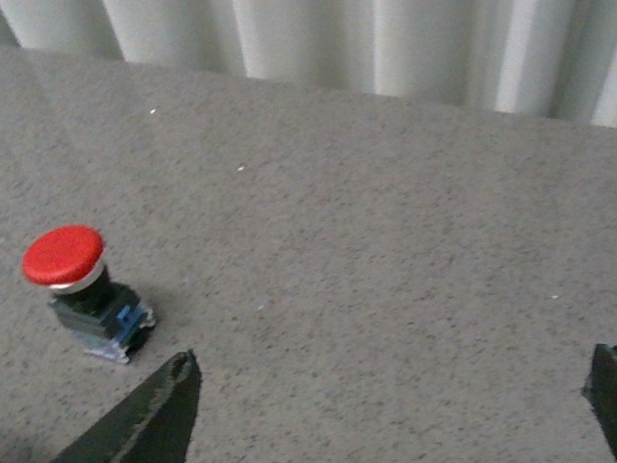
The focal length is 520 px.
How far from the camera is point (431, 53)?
18.54 inches

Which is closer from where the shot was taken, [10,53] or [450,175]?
[450,175]

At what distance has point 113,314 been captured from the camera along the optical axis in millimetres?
281

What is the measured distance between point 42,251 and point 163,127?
9.87 inches

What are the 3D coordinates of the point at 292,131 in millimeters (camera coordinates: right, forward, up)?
(-13, 469, 90)

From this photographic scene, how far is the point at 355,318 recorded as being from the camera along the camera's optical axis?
1.005 feet

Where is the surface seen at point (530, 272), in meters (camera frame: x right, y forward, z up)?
(0.141, 0.318, -0.026)

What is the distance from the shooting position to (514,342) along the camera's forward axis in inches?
11.10

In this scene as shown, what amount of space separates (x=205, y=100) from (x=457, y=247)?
0.309 meters

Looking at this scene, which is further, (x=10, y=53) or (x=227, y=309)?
(x=10, y=53)

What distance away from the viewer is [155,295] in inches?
13.27

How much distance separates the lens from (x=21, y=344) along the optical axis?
1.047 ft

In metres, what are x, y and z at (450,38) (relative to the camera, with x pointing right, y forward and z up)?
(0.129, 0.463, 0.175)

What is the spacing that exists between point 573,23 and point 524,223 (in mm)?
185

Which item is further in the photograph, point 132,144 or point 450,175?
point 132,144

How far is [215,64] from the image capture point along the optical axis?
0.590 metres

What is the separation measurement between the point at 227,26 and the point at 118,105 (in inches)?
5.40

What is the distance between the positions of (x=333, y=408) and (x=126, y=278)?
171mm

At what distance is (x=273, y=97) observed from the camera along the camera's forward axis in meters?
0.517

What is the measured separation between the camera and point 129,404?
0.081 meters

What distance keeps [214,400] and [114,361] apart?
6.8 centimetres

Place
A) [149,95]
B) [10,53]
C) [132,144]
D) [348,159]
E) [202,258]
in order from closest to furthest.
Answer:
[202,258]
[348,159]
[132,144]
[149,95]
[10,53]

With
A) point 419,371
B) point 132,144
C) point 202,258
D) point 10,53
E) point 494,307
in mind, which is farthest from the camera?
point 10,53
